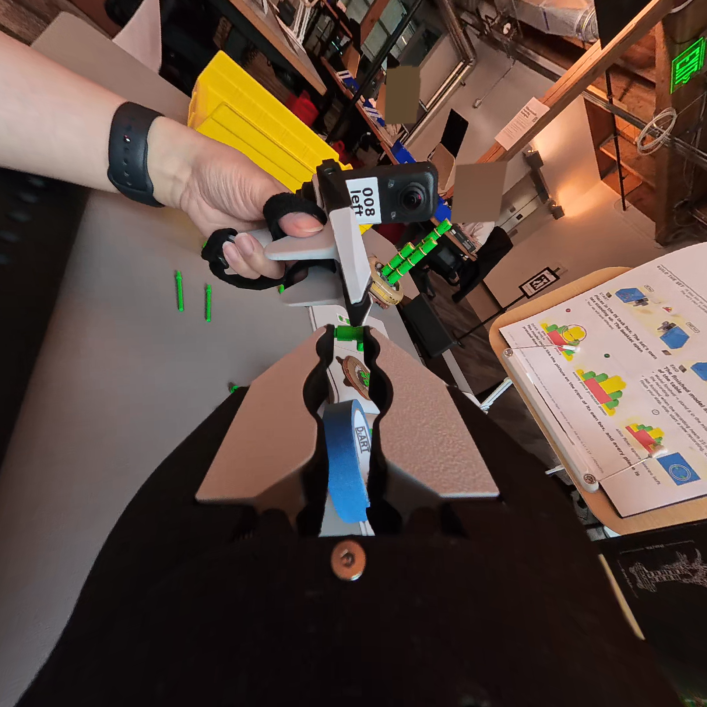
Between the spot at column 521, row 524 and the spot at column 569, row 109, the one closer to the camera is the spot at column 521, row 524.
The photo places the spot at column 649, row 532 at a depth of 29 cm.
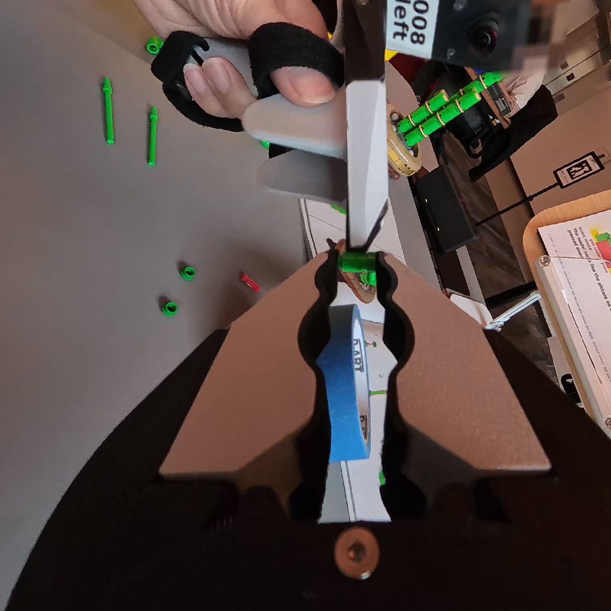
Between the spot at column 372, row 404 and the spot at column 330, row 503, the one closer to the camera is the spot at column 330, row 503.
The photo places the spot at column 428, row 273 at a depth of 51 cm.
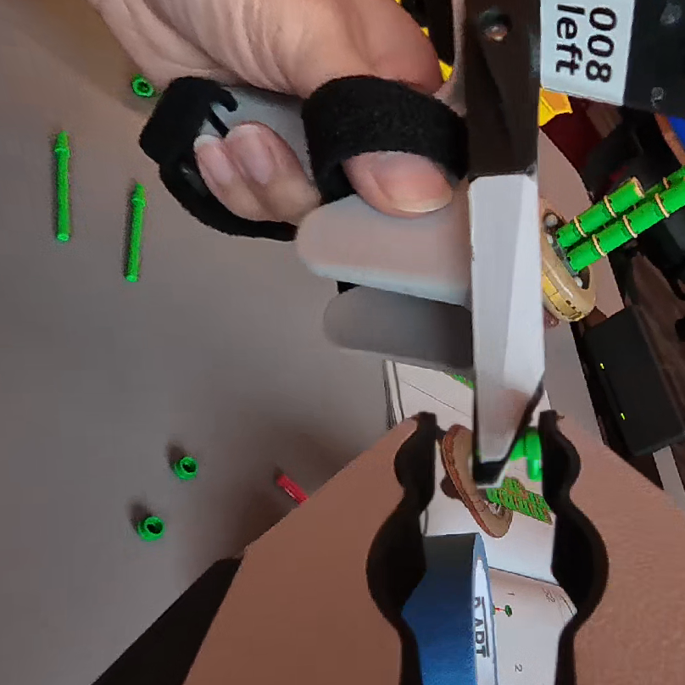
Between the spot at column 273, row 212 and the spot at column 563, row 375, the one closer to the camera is the spot at column 273, row 212.
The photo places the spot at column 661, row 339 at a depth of 377 cm.
